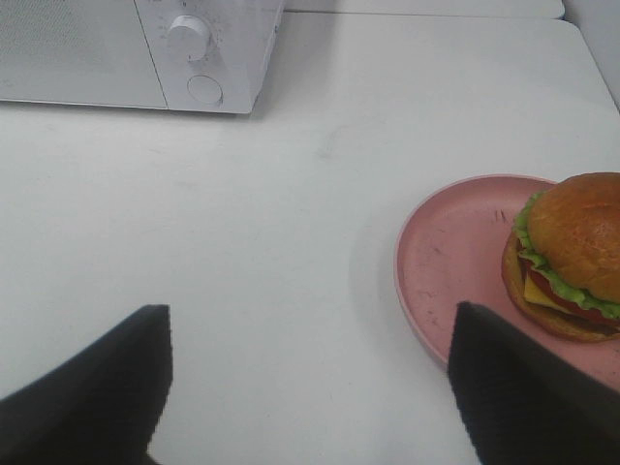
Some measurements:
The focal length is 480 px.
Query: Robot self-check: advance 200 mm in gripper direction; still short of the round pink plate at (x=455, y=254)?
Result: yes
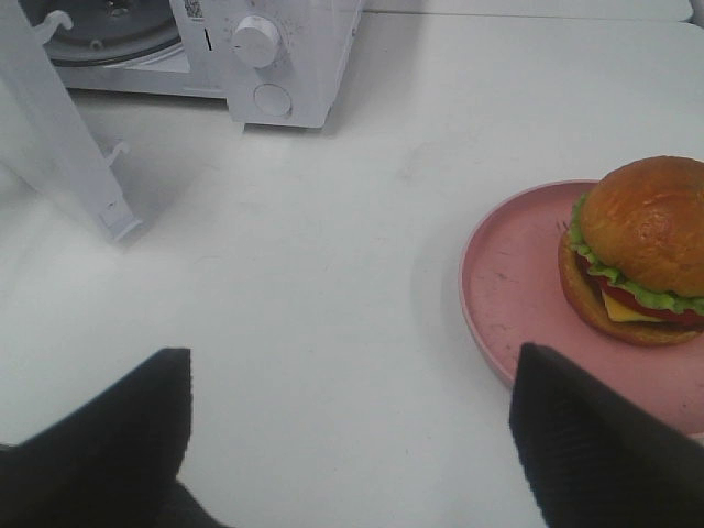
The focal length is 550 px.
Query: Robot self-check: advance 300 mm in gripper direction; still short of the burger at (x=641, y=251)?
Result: no
